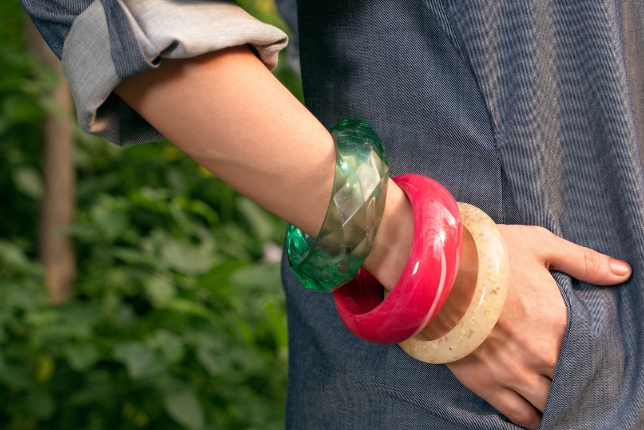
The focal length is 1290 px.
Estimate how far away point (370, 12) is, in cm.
72.9
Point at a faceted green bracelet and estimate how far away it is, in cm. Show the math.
Pixel: (344, 212)
Endpoints: (317, 291), (373, 130)
Size in the image = √((373 − 317)² + (291 − 130)²) = 170 px
True size ≈ 8.8 cm
Depth = focal length × true size / size in the image = 1290 × 8.8 / 170 = 66.8 cm
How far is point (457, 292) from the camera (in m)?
0.683
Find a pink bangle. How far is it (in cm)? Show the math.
Pixel: (414, 275)
Endpoints: (370, 341), (450, 193)
Size in the image = √((450 − 370)² + (341 − 193)²) = 168 px
True size ≈ 8.7 cm
Depth = focal length × true size / size in the image = 1290 × 8.7 / 168 = 66.8 cm
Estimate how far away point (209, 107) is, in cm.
64.2
